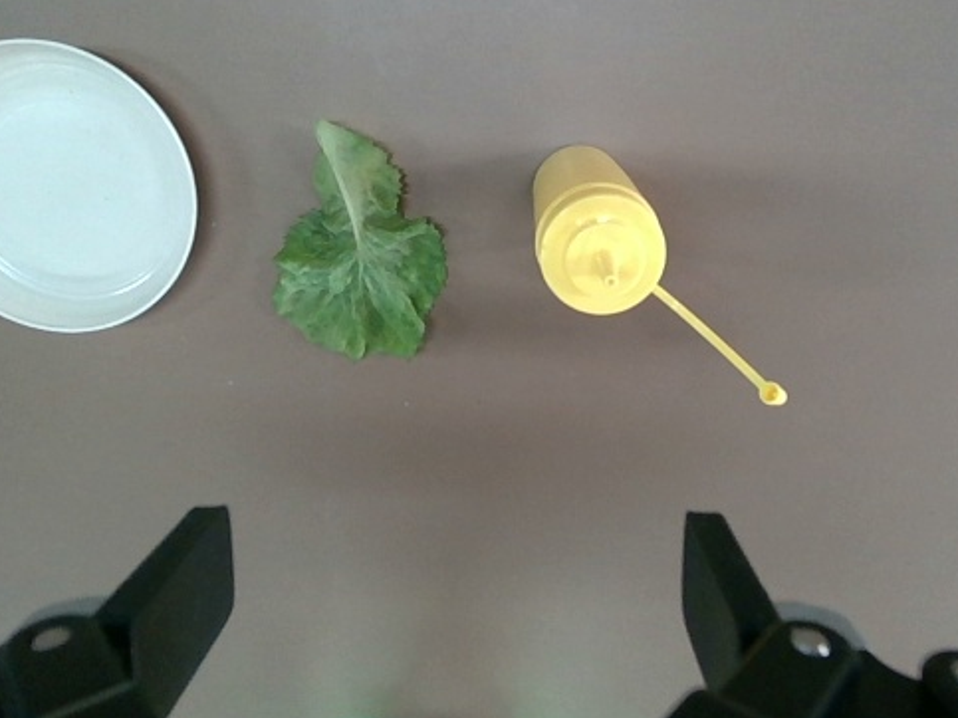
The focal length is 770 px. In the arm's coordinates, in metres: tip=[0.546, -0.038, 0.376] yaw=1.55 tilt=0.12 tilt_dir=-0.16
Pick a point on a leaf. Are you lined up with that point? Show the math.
Leaf: at (359, 266)
Spot straight below the gripper: (504, 207)
Gap right in the image ≈ -0.098 m
Gap up in the image ≈ -0.037 m
Image right, in the arm's axes = (cos(yaw), sin(yaw)) = (cos(1.55), sin(1.55)) = (0.021, 1.000)
Image up, in the arm's axes = (-sin(yaw), cos(yaw)) = (-1.000, 0.021)
Move = gap right × image right + gap up × image up = -0.098 × (0.021, 1.000) + (-0.037) × (-1.000, 0.021) = (0.035, -0.099) m
Target = tip + move = (0.546, -0.038) + (0.035, -0.099) = (0.581, -0.137) m
Distance to move = √(0.035² + (-0.099)²) = 0.105 m
Lined up (within 0.02 m)? 0.105 ≥ 0.02, so no
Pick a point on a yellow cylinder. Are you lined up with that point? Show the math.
Yellow cylinder: at (598, 233)
Spot straight below the gripper: (504, 207)
Gap right in the image ≈ 0.049 m
Gap up in the image ≈ 0.019 m, ignoring height (the point only appears below the landing spot because of the viewpoint)
Image right, in the arm's axes = (cos(yaw), sin(yaw)) = (cos(1.55), sin(1.55)) = (0.021, 1.000)
Image up, in the arm's axes = (-sin(yaw), cos(yaw)) = (-1.000, 0.021)
Move = gap right × image right + gap up × image up = 0.049 × (0.021, 1.000) + 0.019 × (-1.000, 0.021) = (-0.018, 0.049) m
Target = tip + move = (0.546, -0.038) + (-0.018, 0.049) = (0.528, 0.011) m
Distance to move = √((-0.018)² + 0.049²) = 0.052 m
Lined up (within 0.02 m)? 0.052 ≥ 0.02, so no
